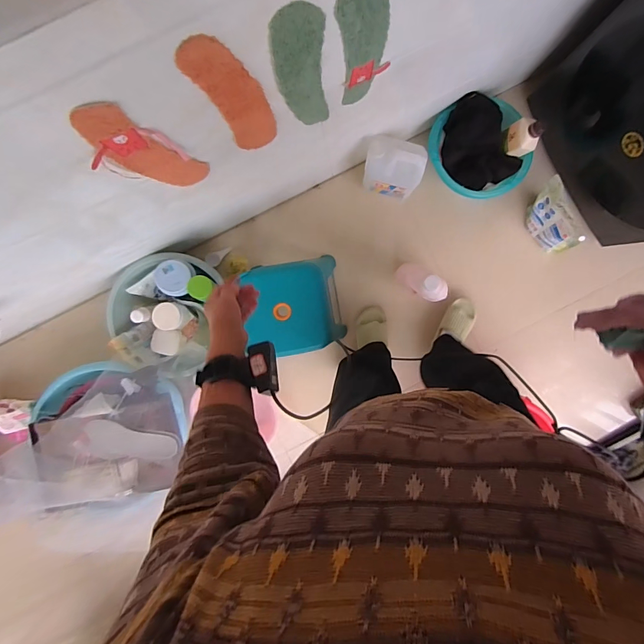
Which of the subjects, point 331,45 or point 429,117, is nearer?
point 331,45

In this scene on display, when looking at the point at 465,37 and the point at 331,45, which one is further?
the point at 465,37

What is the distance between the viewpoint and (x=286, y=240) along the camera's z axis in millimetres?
1300

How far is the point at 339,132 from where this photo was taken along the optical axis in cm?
89.4

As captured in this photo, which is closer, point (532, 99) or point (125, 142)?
point (125, 142)

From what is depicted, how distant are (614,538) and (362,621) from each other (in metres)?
0.139

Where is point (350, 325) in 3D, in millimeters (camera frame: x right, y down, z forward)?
(110, 3, 1323)

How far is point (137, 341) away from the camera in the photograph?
125.3 centimetres

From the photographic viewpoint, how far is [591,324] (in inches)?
20.08

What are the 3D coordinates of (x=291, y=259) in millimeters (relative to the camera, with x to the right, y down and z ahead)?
(-100, -231, 1307)

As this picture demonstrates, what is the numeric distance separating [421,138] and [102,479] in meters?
1.419

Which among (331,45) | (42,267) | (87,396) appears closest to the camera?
(331,45)

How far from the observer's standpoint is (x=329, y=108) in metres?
0.744

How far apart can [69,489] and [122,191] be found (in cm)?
87.9

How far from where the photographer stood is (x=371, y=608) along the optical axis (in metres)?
0.183

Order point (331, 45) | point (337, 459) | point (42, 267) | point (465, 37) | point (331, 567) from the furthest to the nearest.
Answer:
point (42, 267)
point (465, 37)
point (331, 45)
point (337, 459)
point (331, 567)

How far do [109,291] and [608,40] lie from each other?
1591mm

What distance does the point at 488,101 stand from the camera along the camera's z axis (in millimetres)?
1022

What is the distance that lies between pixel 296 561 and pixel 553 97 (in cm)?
131.3

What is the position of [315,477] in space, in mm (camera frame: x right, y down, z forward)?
(-2, 105, 267)

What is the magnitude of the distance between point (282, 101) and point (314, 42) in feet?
0.478

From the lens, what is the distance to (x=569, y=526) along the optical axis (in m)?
0.196

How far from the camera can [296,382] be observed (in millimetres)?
1280
